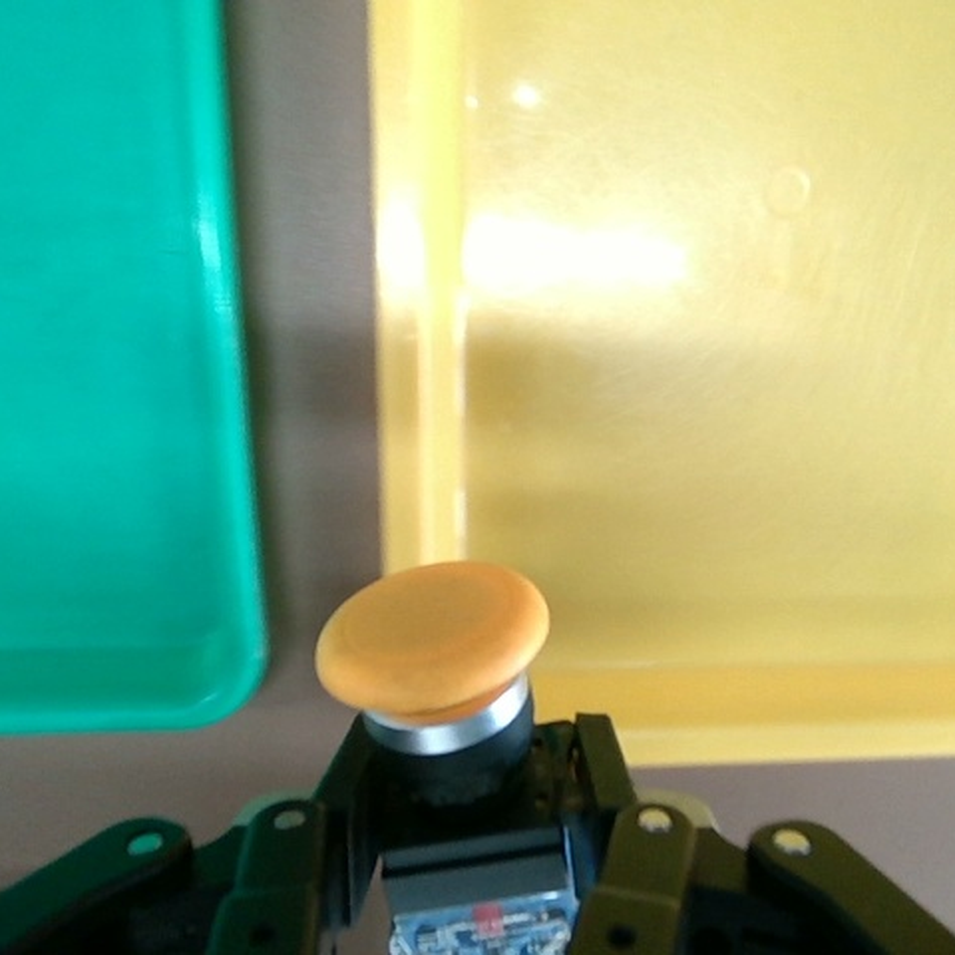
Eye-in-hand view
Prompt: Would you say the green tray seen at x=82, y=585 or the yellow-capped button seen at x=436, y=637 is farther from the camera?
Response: The green tray

